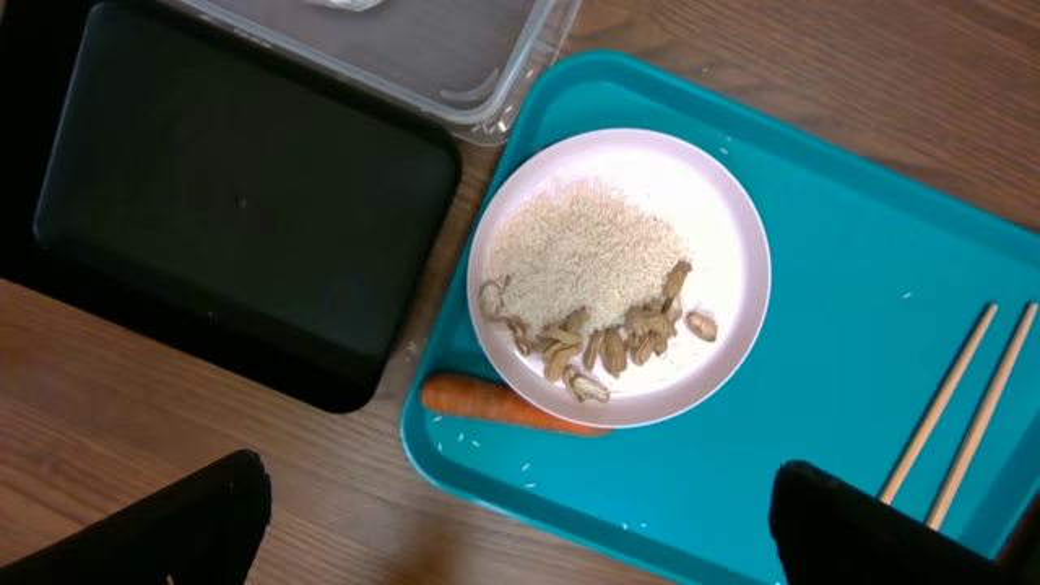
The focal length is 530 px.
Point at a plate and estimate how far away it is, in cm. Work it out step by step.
Pixel: (667, 176)
Edge pixels: (468, 277), (771, 277)
Size in the image = 771 - 468 = 303 px
True size: about 18.8 cm
Depth = focal length * true size / size in the image = 530 * 18.8 / 303 = 32.9 cm
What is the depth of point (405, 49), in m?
0.323
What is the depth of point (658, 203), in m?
0.330
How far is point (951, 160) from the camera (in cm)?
33.0
